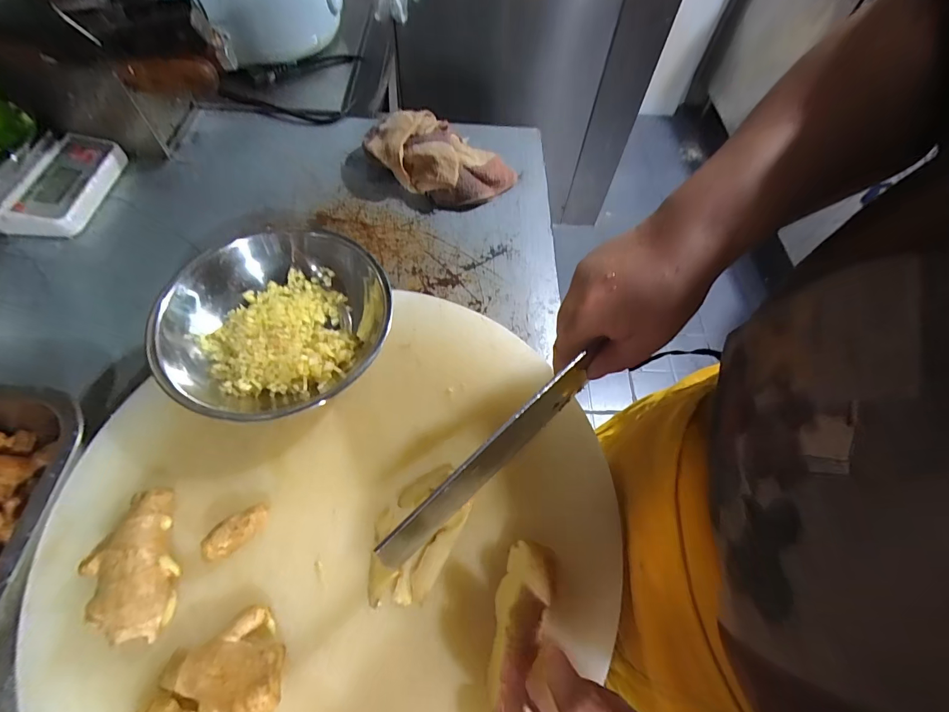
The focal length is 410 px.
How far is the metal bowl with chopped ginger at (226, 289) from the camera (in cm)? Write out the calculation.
Opposite edges: (147, 326), (390, 326)
True size ~ 21.3 cm
Size in pixels = 390 - 147 = 243 px
Distance = focal length * true size / size in pixels = 410 * 21.3 / 243 = 35.9 cm
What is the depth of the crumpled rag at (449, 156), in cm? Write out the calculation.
Opposite edges: (378, 123), (492, 199)
True size ~ 18.7 cm
Size in pixels = sqrt((492 - 378)**2 + (199 - 123)**2) = 137 px
Distance = focal length * true size / size in pixels = 410 * 18.7 / 137 = 56.0 cm
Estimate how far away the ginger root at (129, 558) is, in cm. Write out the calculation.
Opposite edges: (138, 493), (150, 643)
True size ~ 10.1 cm
Size in pixels = sqrt((150 - 138)**2 + (643 - 493)**2) = 150 px
Distance = focal length * true size / size in pixels = 410 * 10.1 / 150 = 27.6 cm
